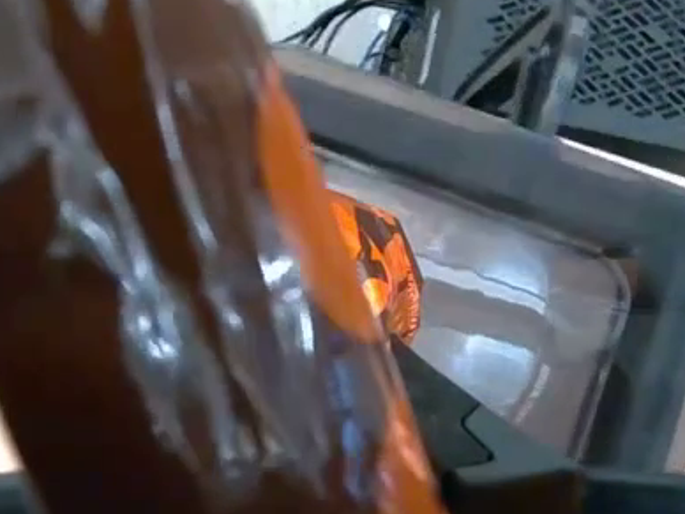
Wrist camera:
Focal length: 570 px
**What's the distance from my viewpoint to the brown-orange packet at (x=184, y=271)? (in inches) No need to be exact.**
The brown-orange packet at (x=184, y=271) sits about 2 in away.

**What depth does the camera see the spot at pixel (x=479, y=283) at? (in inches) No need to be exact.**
Around 10 in.

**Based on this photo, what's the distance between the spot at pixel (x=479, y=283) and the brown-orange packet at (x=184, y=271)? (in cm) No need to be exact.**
Roughly 20 cm.

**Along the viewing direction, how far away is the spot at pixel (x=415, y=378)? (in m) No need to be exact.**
It's roughly 0.08 m from the lens.

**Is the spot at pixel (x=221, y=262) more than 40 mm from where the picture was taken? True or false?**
true

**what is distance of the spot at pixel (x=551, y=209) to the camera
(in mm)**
The depth is 232 mm.

